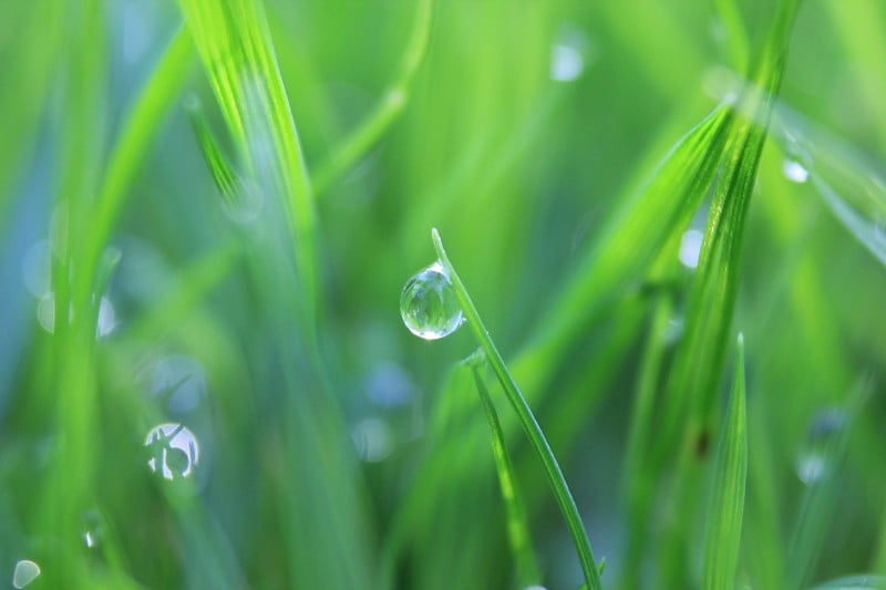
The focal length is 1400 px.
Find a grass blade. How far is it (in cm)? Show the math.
Pixel: (729, 489)
Edge pixels: (718, 587), (742, 337)
Span in pixels = √((742 - 718)² + (587 - 337)²) = 251 px
Real span ≈ 1.0 cm
Distance from the camera = focal length · real span / span in pixels = 1400 · 1.0 / 251 = 5.6 cm
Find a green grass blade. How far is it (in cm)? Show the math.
Pixel: (133, 149)
Edge pixels: (80, 293), (184, 32)
Span in pixels = √((184 - 80)² + (293 - 32)²) = 281 px
Real span ≈ 1.3 cm
Distance from the camera = focal length · real span / span in pixels = 1400 · 1.3 / 281 = 6.5 cm
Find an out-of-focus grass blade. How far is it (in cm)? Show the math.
Pixel: (625, 245)
Edge pixels: (521, 378), (729, 114)
Span in pixels = √((729 - 521)² + (378 - 114)²) = 336 px
Real span ≈ 1.6 cm
Distance from the camera = focal length · real span / span in pixels = 1400 · 1.6 / 336 = 6.7 cm
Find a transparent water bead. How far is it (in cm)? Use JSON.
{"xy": [431, 304], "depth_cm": 6.1}
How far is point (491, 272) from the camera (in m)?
0.08
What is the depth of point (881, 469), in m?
0.07
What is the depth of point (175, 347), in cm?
7.9
